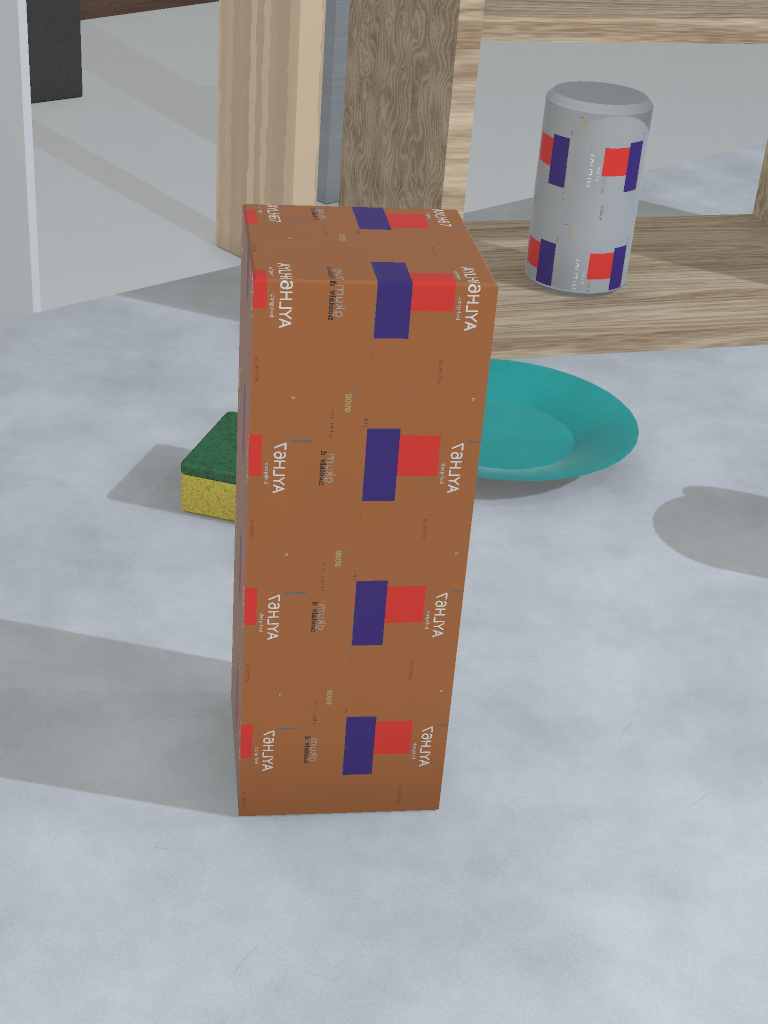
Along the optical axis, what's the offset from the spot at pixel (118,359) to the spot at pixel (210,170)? Roughly 2.533 m.
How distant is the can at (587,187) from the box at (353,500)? The distance is about 0.505 m.
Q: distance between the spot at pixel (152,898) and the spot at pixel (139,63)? They're about 4.059 m apart.
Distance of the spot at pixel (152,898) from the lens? Its depth is about 0.472 m.
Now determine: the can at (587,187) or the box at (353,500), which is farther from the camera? Looks like the can.
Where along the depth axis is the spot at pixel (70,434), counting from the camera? 0.750 m.
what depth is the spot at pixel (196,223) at 3.039 m, roughly.
